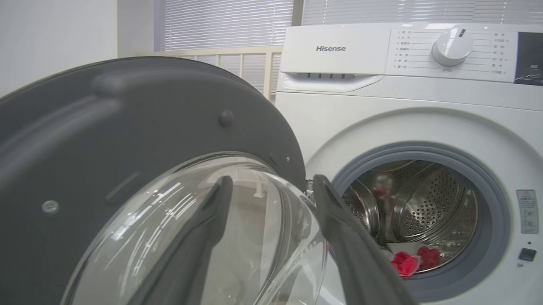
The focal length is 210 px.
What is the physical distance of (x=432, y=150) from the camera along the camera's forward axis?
1.137 ft

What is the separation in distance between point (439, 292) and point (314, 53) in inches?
21.20

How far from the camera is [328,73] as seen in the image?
1.338 feet

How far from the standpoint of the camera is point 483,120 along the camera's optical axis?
312 millimetres

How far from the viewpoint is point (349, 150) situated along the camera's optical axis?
1.326 feet

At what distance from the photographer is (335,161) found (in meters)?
0.418

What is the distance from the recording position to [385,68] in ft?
1.200

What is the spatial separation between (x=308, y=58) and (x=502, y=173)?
0.385m

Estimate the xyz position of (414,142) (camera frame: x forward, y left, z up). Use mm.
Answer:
(357, -248, 12)

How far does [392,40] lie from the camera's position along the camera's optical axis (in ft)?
1.184

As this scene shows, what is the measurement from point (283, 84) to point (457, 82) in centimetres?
30.2

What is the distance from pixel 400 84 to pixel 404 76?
1.7 cm

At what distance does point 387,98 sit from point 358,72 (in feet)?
0.235

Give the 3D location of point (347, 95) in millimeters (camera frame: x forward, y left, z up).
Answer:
(387, -142, 101)

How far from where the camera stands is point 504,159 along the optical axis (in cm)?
31.0

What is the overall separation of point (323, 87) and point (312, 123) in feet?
0.249

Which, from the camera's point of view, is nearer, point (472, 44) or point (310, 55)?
point (472, 44)

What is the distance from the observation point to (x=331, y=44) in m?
0.404

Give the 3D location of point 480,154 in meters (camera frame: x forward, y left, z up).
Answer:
(0.321, -0.337, -0.007)
